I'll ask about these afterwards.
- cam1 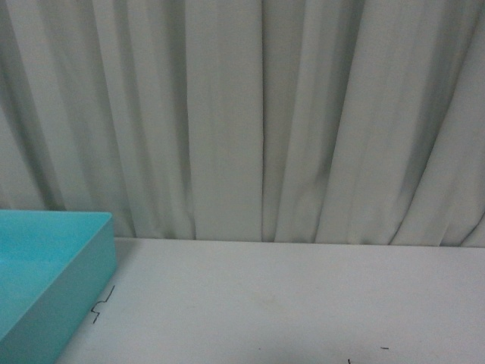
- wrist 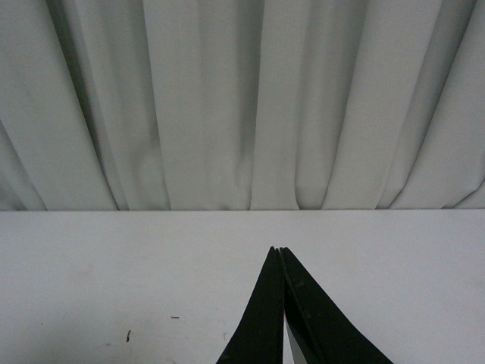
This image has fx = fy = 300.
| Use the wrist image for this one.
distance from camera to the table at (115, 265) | 43.8 centimetres |
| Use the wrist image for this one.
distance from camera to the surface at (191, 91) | 39.5 centimetres |
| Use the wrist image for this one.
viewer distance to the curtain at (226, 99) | 41.2 centimetres |
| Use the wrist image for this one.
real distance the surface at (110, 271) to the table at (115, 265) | 1.0 centimetres |
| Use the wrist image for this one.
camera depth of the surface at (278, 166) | 47.3 centimetres |
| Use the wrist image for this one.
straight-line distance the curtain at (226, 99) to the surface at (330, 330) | 38.1 centimetres |
